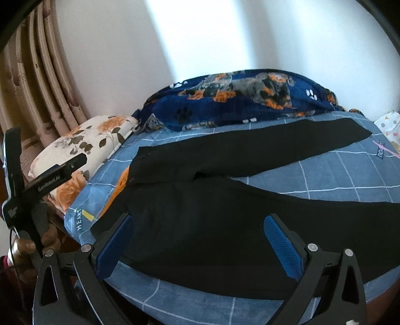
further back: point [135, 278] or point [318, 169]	Point [318, 169]
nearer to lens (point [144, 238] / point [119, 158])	Point [144, 238]
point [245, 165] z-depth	34 cm
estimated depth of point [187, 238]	25 cm
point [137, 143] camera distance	60 cm
